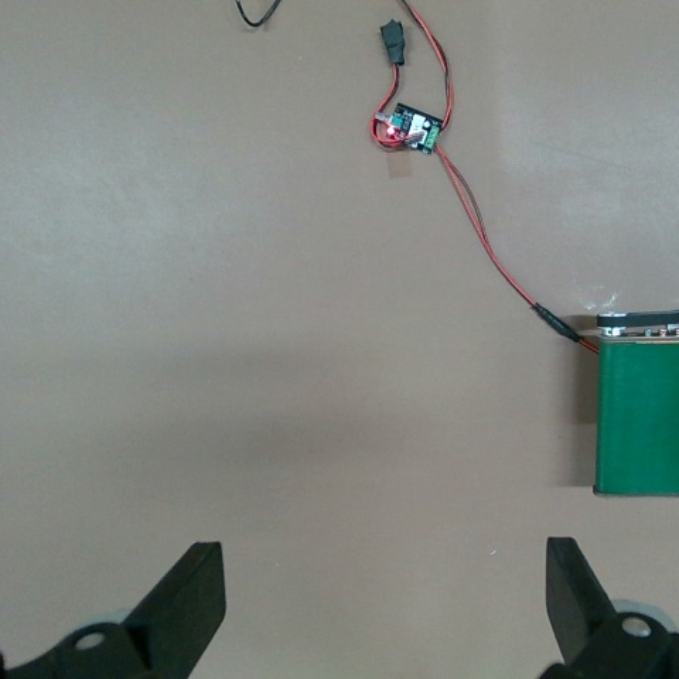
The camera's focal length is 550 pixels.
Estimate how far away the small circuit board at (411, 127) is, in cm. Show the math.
Actual size ≈ 5.1 cm
Opposite edges: (389, 118), (437, 138)
Apparent size = √((437 - 389)² + (138 - 118)²) = 52 px
Depth = focal length × actual size / apparent size = 550 × 5.1 / 52 = 53.9 cm
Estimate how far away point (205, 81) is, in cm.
54.8
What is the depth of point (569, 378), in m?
0.58
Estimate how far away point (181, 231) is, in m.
0.57
